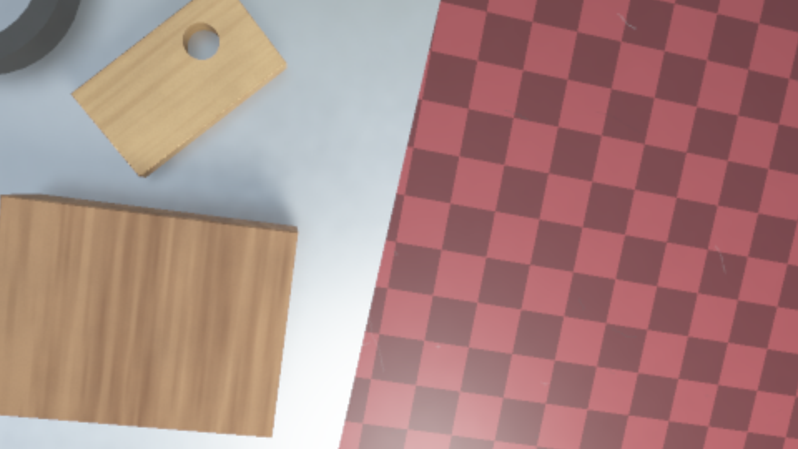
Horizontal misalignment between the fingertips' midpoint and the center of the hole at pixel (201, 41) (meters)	0.135
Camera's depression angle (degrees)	79
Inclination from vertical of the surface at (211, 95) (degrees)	90
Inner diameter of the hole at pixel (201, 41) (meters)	0.017
